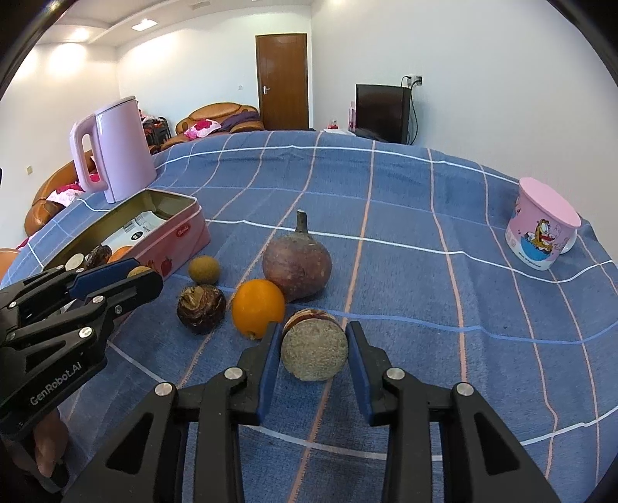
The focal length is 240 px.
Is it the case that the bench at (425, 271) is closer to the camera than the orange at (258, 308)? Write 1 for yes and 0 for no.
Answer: 0
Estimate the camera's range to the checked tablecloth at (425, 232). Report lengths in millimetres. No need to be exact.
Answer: 240 mm
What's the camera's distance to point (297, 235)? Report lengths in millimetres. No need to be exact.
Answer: 166 mm
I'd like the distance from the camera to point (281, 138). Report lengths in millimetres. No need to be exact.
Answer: 355 mm
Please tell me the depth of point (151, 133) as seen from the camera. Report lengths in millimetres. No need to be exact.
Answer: 2647 mm
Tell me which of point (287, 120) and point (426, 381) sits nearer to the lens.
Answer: point (426, 381)
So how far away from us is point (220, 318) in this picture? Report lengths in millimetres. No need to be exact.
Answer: 160 mm
